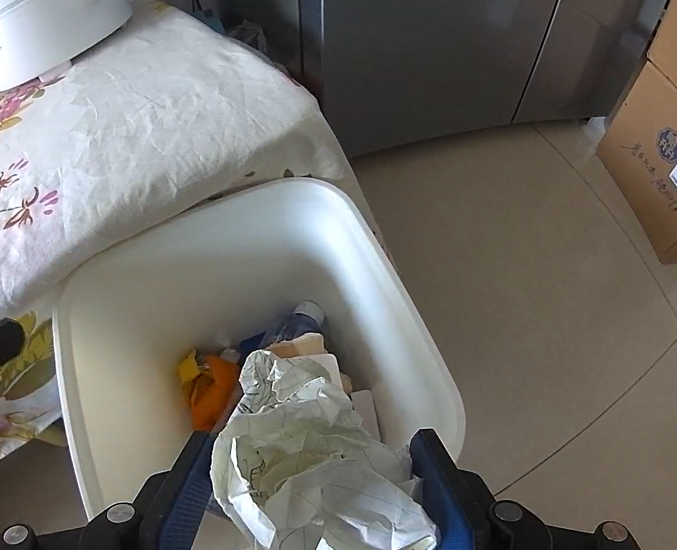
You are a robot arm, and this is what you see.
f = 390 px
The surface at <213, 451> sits 97 millimeters from the camera.
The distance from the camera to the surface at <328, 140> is 254 millimeters.
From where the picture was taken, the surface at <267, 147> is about 228 millimeters away.
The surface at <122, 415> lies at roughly 238 millimeters from the camera.
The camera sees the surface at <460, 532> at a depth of 67 millimeters.
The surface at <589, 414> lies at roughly 447 millimeters from the camera.
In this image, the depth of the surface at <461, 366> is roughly 473 millimeters.
